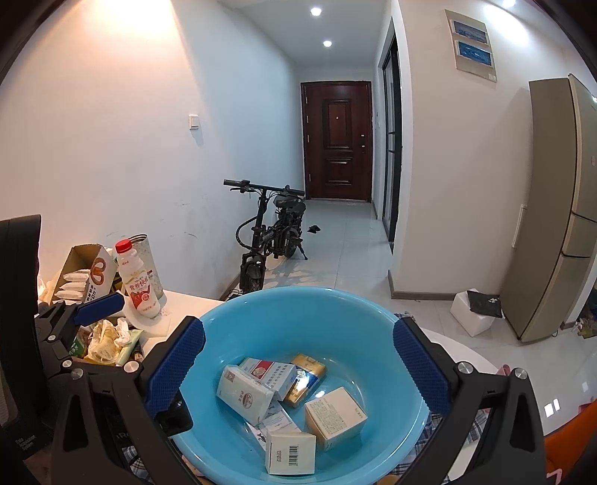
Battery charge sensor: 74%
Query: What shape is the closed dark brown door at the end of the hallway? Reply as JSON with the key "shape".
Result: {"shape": "rectangle"}
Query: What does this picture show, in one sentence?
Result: A blue basin holding several small boxes sits on a table between dark gripper arms, with a hallway, a parked bike and a fridge behind it.
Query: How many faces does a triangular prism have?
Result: A triangular prism has five faces.
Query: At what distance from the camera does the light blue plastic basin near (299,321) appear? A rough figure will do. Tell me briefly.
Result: It's 35 centimetres away.
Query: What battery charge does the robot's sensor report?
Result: 74%
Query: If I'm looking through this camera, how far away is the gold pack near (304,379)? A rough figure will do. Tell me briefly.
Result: I'd say 30 centimetres.
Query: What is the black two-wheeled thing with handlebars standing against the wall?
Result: A bike
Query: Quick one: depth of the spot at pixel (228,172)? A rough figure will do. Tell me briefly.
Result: Around 156 centimetres.
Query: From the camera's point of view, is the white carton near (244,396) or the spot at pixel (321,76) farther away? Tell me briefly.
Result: It would be the spot at pixel (321,76).
